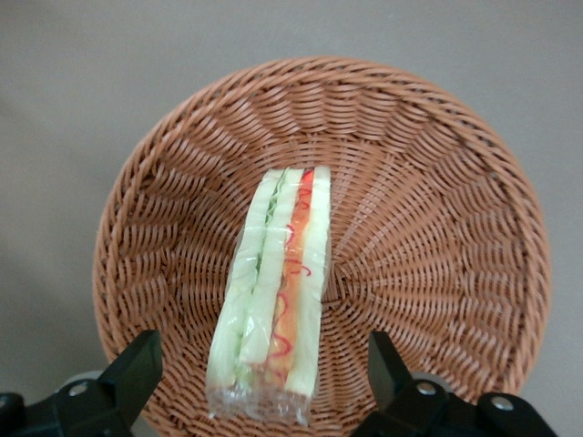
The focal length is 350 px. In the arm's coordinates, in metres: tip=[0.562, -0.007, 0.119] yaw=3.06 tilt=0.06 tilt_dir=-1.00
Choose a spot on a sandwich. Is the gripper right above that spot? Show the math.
Sandwich: at (274, 295)
Spot straight below the gripper: (267, 336)
Offset right in the picture ≈ 0.003 m
Offset up in the picture ≈ 0.015 m
Picture right, in the arm's axes = (cos(yaw), sin(yaw)) = (cos(3.06), sin(3.06)) = (-0.997, 0.082)
Picture up, in the arm's axes = (-sin(yaw), cos(yaw)) = (-0.082, -0.997)
Move = offset right × picture right + offset up × picture up = 0.003 × (-0.997, 0.082) + 0.015 × (-0.082, -0.997) = (-0.004, -0.015) m
New position = tip + move = (0.562, -0.007) + (-0.004, -0.015) = (0.558, -0.022) m
Distance to move = √((-0.004)² + (-0.015)²) = 0.016 m
Lined up (within 0.02 m)? 0.016 < 0.02, so yes
